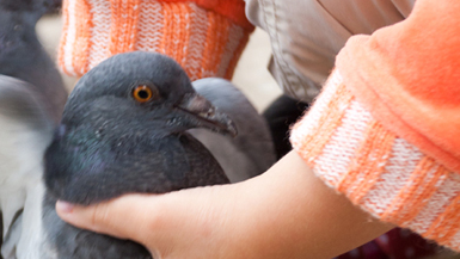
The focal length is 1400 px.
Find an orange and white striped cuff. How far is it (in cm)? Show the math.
Position in the image: (146, 32)
Edges: (62, 25), (244, 42)
Apparent span = √((244 − 62)² + (42 − 25)²) = 183 px
Physical span ≈ 6.5 cm
Depth = focal length × physical span ÷ apparent span = 1400 × 6.5 ÷ 183 = 49.7 cm
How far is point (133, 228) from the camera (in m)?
0.428
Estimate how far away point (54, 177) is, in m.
0.443
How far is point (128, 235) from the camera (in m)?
0.432
